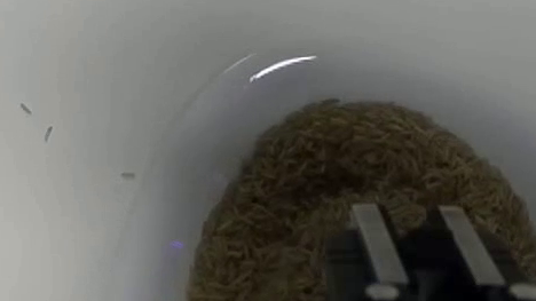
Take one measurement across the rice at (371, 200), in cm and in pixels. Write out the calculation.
Real size ≈ 13.6 cm
Endpoints: (201, 233), (505, 176)
Size in pixels = √((505 − 201)² + (233 − 176)²) = 309 px
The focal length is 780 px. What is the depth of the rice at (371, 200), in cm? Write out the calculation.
Distance from the camera = focal length × real size / size in pixels = 780 × 13.6 / 309 = 34.3 cm
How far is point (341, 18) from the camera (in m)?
0.397
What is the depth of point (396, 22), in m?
0.392
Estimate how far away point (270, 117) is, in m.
0.386
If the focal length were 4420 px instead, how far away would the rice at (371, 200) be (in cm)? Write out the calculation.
Distance from the camera = focal length × real size / size in pixels = 4420 × 13.6 / 309 = 194.5 cm
